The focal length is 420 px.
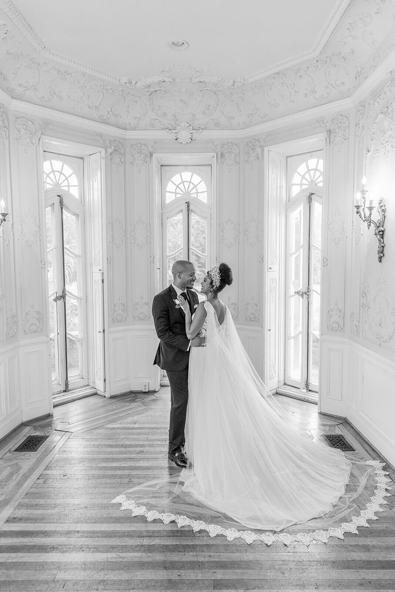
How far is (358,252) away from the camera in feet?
14.5

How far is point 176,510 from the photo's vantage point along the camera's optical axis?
9.29 feet

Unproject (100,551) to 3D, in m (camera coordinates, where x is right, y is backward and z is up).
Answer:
(-0.58, -2.47, -1.52)

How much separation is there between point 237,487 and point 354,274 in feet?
8.67

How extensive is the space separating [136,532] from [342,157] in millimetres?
4089

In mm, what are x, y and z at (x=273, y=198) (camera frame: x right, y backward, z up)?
(980, -5395, 1261)

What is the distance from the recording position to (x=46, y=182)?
16.9ft

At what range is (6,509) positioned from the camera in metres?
2.92

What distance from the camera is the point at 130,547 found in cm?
251

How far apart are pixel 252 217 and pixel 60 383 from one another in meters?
3.34

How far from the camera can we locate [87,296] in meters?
5.65

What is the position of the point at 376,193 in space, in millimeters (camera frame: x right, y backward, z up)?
(1691, -3934, 972)

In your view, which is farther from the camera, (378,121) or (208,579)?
(378,121)

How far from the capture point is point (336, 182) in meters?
4.62

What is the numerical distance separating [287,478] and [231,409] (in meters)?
0.61

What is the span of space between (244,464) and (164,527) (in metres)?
0.67

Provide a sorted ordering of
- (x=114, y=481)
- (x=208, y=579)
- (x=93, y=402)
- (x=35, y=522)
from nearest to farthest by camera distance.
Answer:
(x=208, y=579)
(x=35, y=522)
(x=114, y=481)
(x=93, y=402)

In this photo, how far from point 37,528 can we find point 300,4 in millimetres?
4317

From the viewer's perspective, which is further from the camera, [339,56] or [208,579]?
[339,56]

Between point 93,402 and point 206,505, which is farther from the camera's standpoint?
point 93,402

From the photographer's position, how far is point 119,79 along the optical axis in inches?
186

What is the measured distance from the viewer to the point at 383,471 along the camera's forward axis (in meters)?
3.37

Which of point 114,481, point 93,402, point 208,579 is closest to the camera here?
point 208,579
